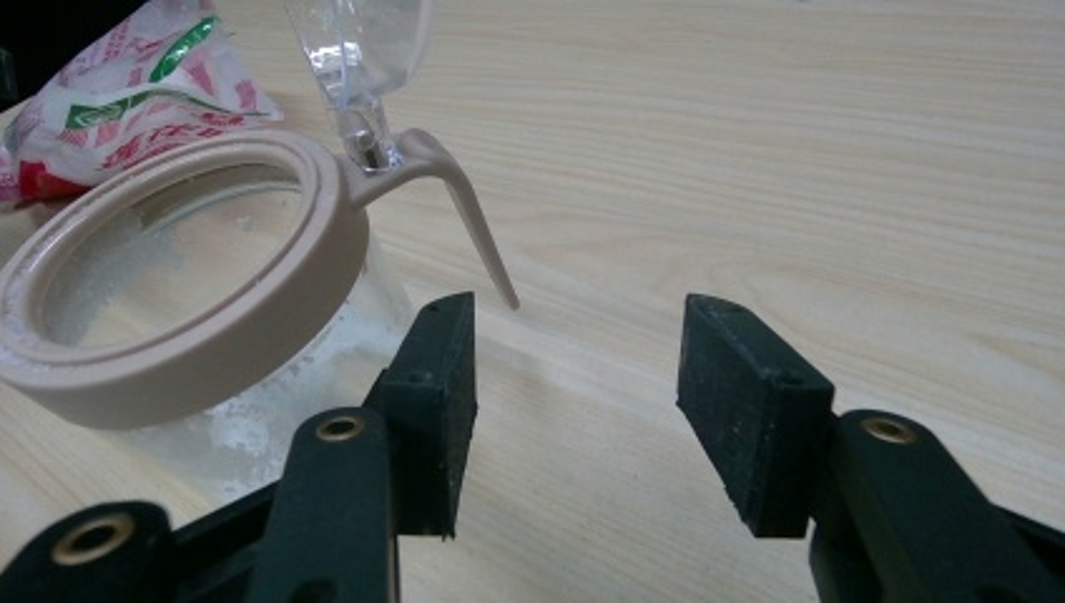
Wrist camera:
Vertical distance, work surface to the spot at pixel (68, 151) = 4.3 centimetres
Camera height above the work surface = 15.8 centimetres
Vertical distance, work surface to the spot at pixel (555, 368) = 0.0 centimetres
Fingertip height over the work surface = 6.9 centimetres
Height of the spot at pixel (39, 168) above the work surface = 3.3 centimetres
